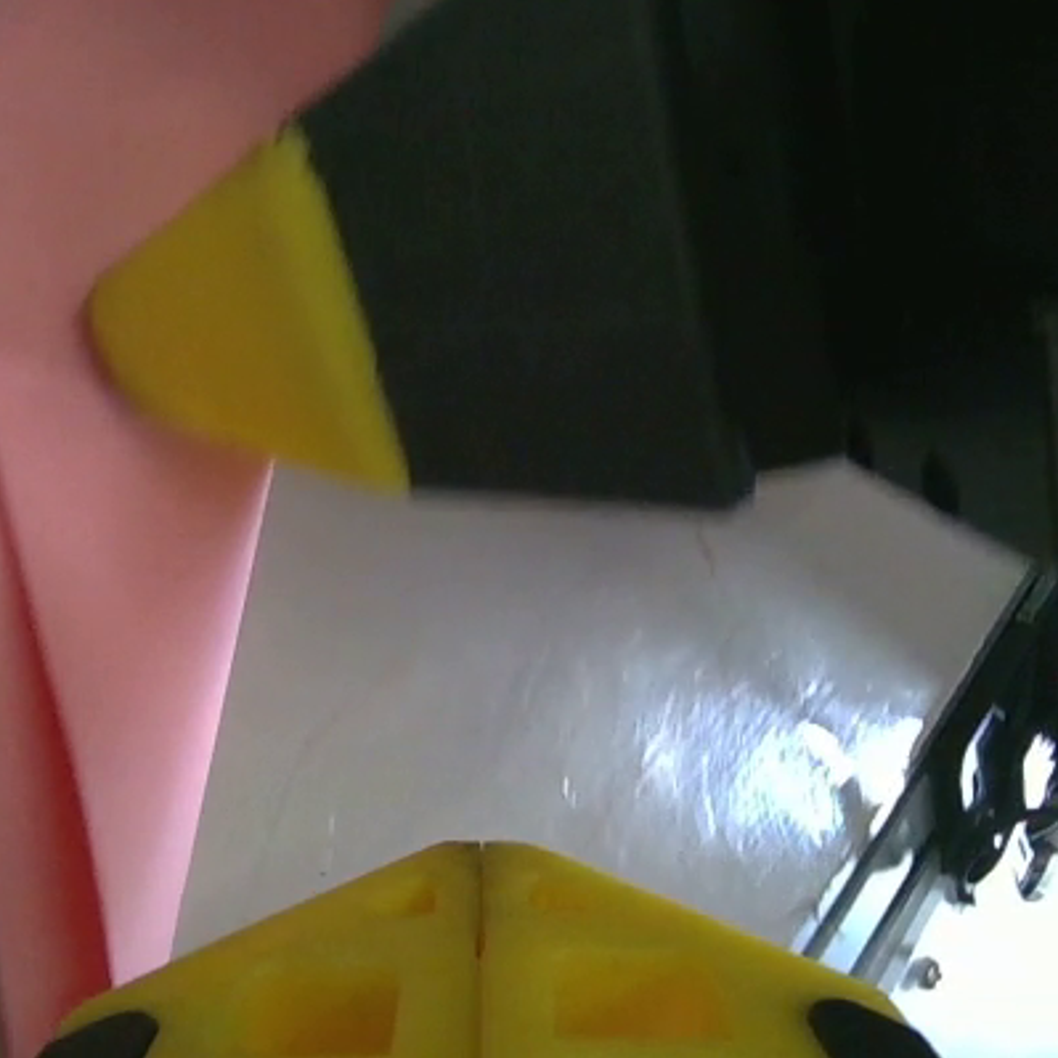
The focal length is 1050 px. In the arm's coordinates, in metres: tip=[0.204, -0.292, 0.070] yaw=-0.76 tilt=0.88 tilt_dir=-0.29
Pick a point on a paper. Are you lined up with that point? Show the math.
Paper: at (83, 41)
Going straight down, the gripper lands at: (158, 764)
Offset right in the picture ≈ -0.008 m
Offset up in the picture ≈ 0.086 m
Picture right, in the arm's axes = (cos(yaw), sin(yaw)) = (cos(-0.76), sin(-0.76)) = (0.725, -0.689)
Picture up, in the arm's axes = (-sin(yaw), cos(yaw)) = (0.689, 0.725)
Move = offset right × picture right + offset up × picture up = -0.008 × (0.725, -0.689) + 0.086 × (0.689, 0.725) = (0.053, 0.068) m
New position = tip + move = (0.204, -0.292) + (0.053, 0.068) = (0.257, -0.224) m
Length of the move = √(0.053² + 0.068²) = 0.086 m
Lined up (within 0.02 m)? 0.086 ≥ 0.02, so no
